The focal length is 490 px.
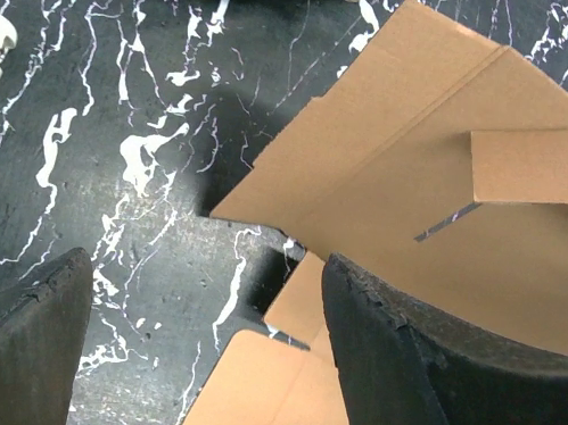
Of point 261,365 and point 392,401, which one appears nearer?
point 392,401

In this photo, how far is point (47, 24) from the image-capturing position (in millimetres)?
283

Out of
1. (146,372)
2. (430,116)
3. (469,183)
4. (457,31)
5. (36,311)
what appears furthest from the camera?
(146,372)

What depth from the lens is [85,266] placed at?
5.30 inches

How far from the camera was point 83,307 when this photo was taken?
0.435 ft

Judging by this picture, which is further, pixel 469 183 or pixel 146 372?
pixel 146 372

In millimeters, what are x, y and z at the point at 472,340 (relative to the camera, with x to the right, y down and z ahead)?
(30, 21, 85)

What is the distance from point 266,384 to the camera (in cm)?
34.6

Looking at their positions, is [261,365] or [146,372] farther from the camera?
[261,365]

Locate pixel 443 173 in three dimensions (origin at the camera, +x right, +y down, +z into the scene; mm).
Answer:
(84, -21, 277)

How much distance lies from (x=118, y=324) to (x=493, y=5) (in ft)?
1.360

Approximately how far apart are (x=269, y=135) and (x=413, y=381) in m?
0.281

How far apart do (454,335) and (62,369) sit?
0.284ft

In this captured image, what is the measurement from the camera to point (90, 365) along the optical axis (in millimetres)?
291

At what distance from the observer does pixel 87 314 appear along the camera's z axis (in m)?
0.136

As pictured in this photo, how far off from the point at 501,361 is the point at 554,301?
296mm

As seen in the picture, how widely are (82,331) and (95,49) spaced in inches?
8.85

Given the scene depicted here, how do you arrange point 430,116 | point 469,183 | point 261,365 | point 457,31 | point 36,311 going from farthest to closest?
point 261,365 → point 469,183 → point 430,116 → point 457,31 → point 36,311

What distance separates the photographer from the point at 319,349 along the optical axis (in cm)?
36.5

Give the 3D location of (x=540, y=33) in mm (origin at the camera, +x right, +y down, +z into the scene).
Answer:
(234, -166, 483)

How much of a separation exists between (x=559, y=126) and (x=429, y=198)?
0.073 m

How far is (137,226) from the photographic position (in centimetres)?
30.7

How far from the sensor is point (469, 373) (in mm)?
68
